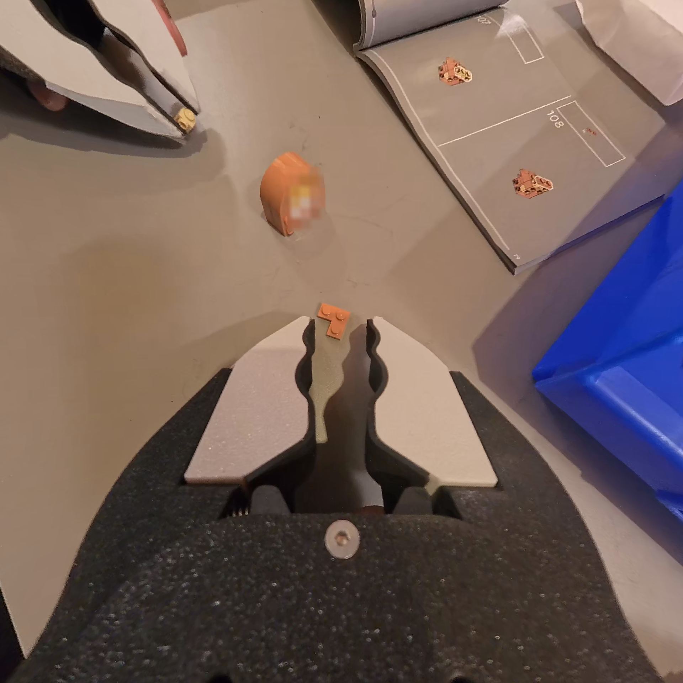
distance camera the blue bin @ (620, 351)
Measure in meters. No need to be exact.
0.10 meters
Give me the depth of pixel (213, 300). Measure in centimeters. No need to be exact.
15 centimeters
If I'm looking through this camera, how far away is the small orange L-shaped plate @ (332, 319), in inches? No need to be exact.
6 inches
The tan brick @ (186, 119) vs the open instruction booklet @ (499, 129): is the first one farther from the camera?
No
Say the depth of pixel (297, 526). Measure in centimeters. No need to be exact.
5 centimeters
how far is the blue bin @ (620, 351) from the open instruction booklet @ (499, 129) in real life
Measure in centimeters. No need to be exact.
17 centimeters
